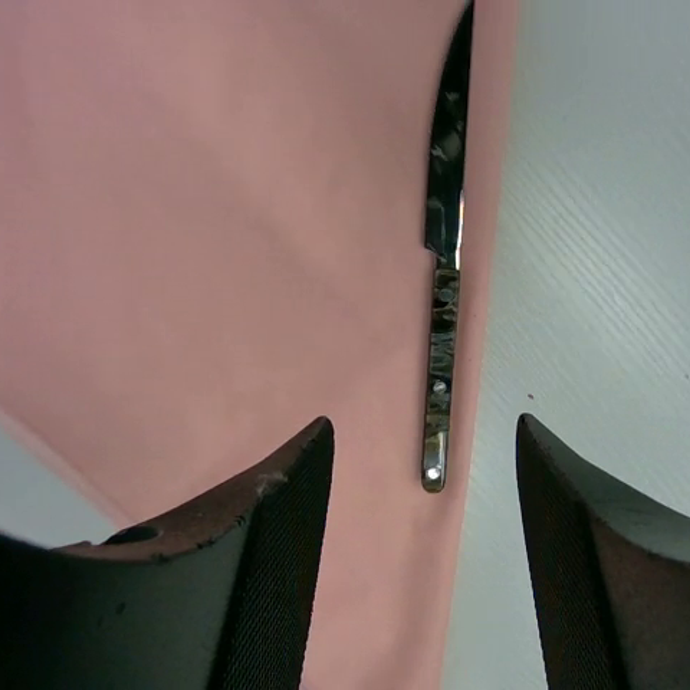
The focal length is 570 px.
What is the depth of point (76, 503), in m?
0.28
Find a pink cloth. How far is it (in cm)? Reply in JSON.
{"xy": [196, 265], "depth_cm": 25.9}
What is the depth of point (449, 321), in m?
0.27
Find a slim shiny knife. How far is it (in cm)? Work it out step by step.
Pixel: (449, 128)
Edges: (430, 490), (453, 38)
Size in the image = √((453 - 430)² + (490 - 38)²) = 453 px
Physical size ≈ 21.3 cm
Distance from the camera = focal length × physical size / size in the image = 570 × 21.3 / 453 = 26.8 cm
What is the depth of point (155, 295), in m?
0.26
